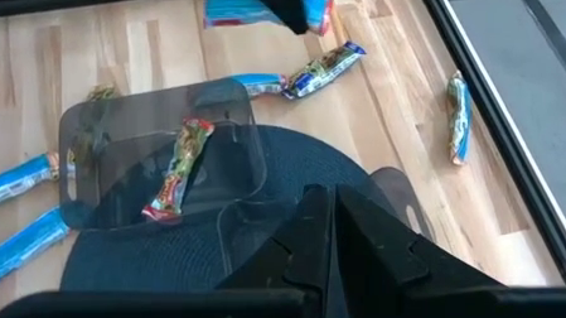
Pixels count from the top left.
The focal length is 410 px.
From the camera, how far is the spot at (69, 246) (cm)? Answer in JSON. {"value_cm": 45.7}
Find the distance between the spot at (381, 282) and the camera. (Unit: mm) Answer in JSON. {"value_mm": 69}
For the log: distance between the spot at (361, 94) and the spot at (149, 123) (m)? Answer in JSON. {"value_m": 0.273}
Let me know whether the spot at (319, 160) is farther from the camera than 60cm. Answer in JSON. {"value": false}
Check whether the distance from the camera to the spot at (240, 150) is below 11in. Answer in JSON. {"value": false}
